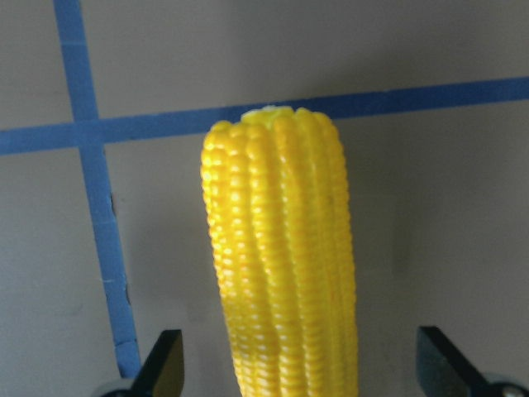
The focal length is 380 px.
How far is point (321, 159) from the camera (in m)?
0.120
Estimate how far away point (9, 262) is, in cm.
16.0
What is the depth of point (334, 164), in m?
0.124
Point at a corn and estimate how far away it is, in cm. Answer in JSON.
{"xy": [273, 171], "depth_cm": 11.7}
